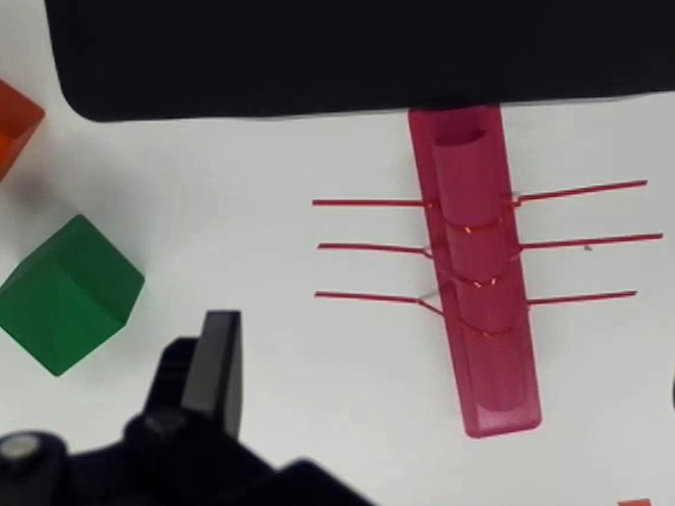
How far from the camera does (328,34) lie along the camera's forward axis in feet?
1.291

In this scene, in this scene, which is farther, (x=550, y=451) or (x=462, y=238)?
(x=550, y=451)

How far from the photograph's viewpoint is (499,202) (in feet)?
1.351

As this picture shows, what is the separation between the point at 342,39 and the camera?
0.394 meters

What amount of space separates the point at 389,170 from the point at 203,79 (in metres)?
0.101

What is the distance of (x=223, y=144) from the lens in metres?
0.419

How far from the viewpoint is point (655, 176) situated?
0.429 meters

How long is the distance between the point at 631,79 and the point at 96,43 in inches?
9.84

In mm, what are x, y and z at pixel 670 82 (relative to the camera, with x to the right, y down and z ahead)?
(156, -80, 405)

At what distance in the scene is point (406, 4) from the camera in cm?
38.7

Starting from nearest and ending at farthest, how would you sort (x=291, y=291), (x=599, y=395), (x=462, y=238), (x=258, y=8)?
(x=258, y=8) < (x=462, y=238) < (x=291, y=291) < (x=599, y=395)

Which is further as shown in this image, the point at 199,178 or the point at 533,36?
the point at 199,178

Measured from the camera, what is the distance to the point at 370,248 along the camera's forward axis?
444 millimetres

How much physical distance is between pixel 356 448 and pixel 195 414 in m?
0.386

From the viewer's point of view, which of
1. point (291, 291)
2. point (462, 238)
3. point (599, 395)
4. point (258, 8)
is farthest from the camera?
point (599, 395)

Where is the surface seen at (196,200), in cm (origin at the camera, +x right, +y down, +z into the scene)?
(-7.2, -2.6, 43.2)

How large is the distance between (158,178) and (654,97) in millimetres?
243

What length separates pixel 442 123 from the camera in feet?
1.347

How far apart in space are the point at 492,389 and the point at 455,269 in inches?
3.00

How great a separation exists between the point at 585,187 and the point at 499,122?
5.9cm

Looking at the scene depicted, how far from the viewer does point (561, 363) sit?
476mm

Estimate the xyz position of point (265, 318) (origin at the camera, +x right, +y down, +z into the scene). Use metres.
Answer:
(-0.039, 0.035, 0.461)

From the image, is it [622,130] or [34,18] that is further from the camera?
[622,130]
